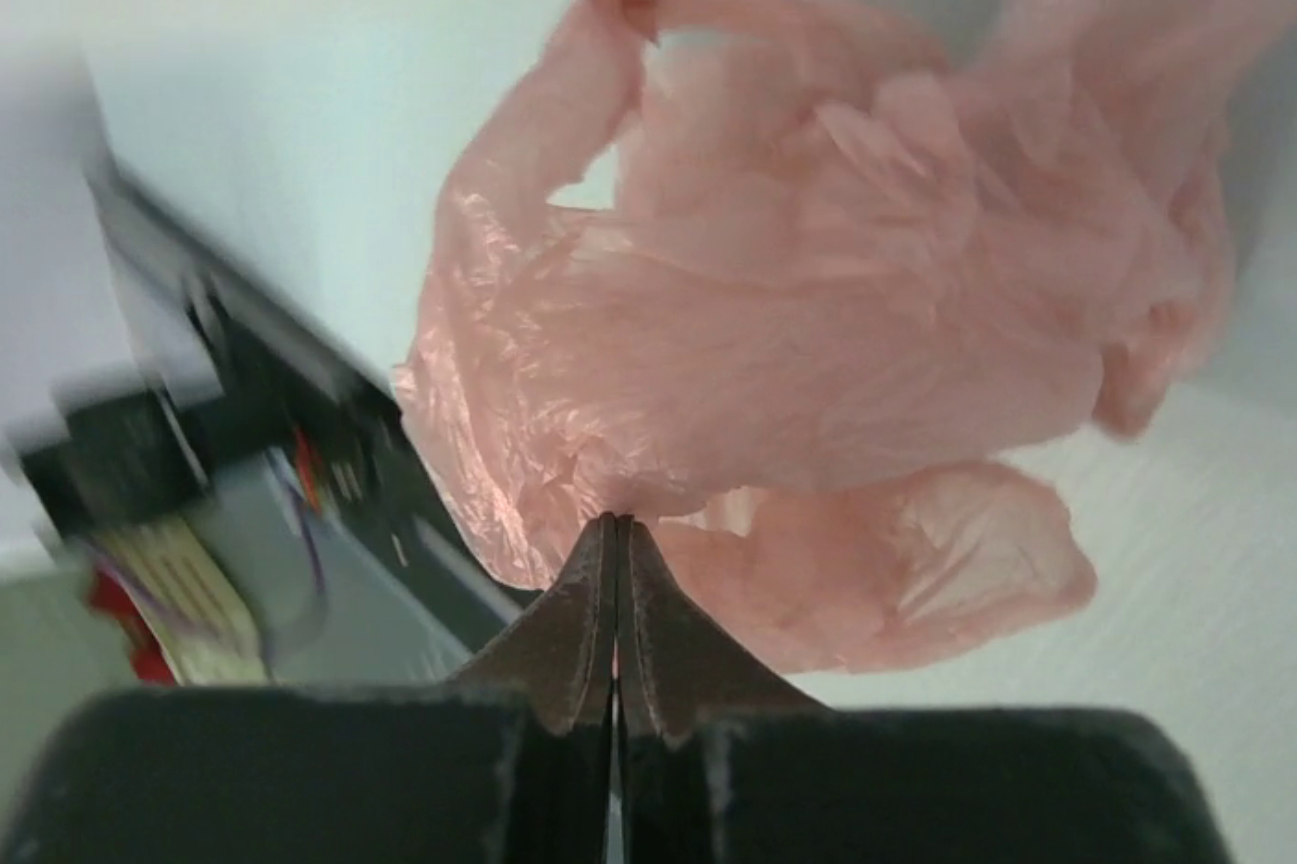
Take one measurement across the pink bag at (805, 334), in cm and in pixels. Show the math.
Actual span: about 16.3 cm
Edges: (417, 334), (1216, 334)
Span in pixels = 1216 - 417 = 799 px
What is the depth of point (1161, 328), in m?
0.156
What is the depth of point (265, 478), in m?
0.641
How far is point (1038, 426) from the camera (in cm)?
14.0
